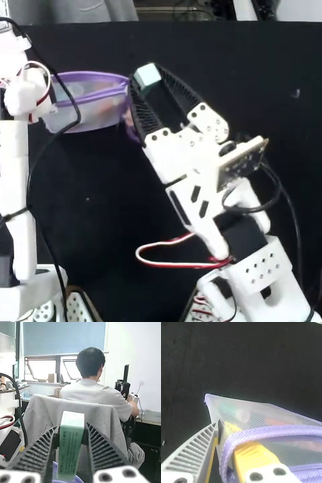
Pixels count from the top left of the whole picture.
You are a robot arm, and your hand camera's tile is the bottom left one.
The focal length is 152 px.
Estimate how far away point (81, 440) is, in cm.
12.6
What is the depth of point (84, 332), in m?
2.219
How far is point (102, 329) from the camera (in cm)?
206.4
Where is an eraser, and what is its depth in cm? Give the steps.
Position in the image: (70, 444)
Endpoints: (59, 445), (80, 446)
Apparent size = √((80 − 59)² + (446 − 445)²) = 21 px
True size ≈ 1.8 cm
Distance = focal length × true size ÷ apparent size = 152 × 1.8 ÷ 21 = 13.0 cm
